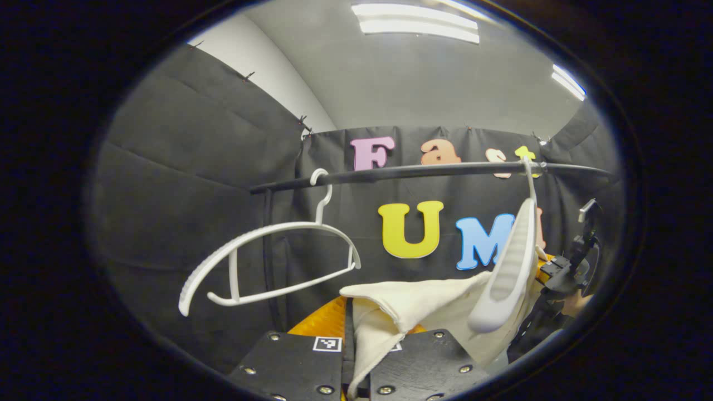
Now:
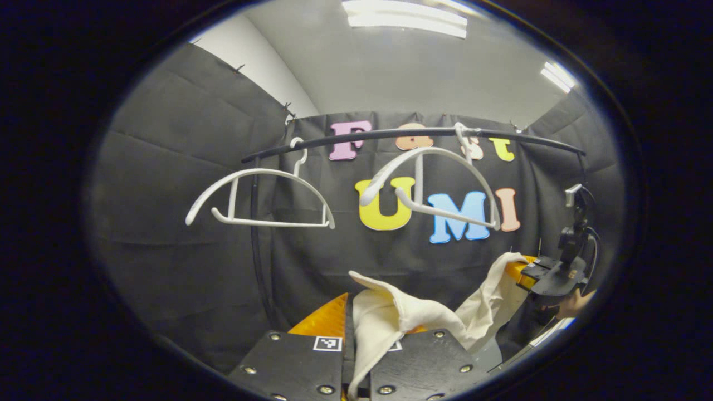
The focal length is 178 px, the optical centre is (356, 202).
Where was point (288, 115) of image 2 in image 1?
[304, 129]
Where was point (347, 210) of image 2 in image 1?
[370, 236]
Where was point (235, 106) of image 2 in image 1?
[246, 119]
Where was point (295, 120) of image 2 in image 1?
[311, 135]
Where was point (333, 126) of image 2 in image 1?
[353, 142]
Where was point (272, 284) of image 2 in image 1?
[285, 310]
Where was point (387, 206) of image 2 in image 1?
[413, 233]
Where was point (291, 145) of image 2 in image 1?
[311, 179]
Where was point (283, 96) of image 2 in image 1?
[298, 107]
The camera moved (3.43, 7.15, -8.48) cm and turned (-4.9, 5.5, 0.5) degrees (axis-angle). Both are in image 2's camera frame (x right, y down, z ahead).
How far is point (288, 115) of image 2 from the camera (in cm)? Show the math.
Same point in image 1: (304, 129)
Lens distortion: too large to triangulate
Estimated depth: about 134.4 cm
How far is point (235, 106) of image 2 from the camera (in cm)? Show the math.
Same point in image 1: (246, 119)
Lens distortion: too large to triangulate
Estimated depth: about 74.0 cm
